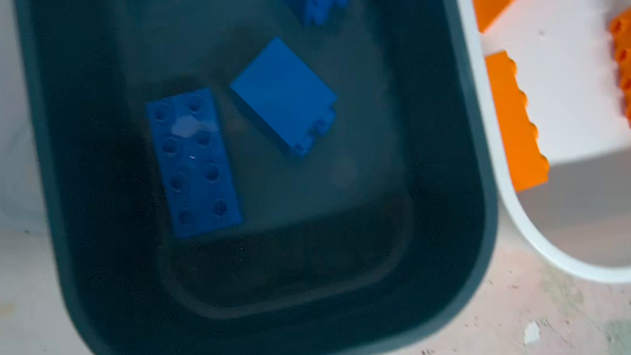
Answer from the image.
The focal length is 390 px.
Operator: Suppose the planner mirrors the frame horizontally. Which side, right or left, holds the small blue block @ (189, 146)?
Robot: Right
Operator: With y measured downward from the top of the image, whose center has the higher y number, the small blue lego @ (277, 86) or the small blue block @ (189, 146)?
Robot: The small blue block
